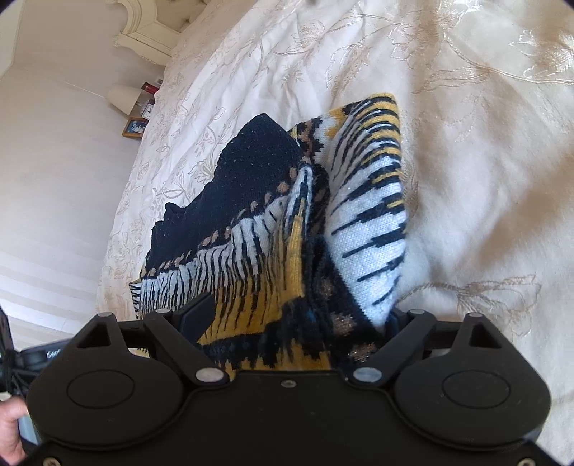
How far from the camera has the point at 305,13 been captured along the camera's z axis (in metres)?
0.260

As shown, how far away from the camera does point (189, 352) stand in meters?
0.066

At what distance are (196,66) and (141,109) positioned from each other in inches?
46.68

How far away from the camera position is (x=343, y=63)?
0.623 ft

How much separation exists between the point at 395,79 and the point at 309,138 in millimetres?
78

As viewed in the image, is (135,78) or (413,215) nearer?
(413,215)

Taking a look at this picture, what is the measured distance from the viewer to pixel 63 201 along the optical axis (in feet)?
3.914

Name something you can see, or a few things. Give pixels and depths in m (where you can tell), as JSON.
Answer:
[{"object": "lamp", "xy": [123, 99], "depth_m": 1.439}, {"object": "sweater", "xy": [272, 250]}, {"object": "cream headboard", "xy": [151, 32], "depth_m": 1.118}, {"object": "embroidered bedspread", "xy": [465, 143], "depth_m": 0.109}]

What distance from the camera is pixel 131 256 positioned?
557 mm

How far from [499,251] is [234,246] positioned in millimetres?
184

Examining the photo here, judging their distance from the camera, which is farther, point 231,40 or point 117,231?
point 117,231

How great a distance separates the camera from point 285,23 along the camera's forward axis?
28.6 centimetres

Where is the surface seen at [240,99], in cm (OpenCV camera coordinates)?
(-6.8, -18.3, 32.6)

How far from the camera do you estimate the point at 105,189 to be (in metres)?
1.447

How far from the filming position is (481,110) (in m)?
0.101

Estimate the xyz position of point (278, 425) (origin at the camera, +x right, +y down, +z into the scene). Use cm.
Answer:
(-0.2, 3.7, 4.2)

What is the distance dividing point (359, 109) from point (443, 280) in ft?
0.364

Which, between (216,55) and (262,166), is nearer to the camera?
(262,166)
